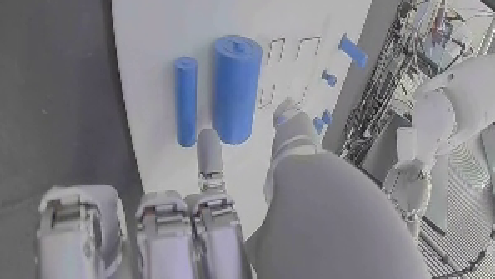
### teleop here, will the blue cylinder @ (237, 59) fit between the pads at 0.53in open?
no

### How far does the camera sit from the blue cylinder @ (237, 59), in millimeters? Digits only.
131

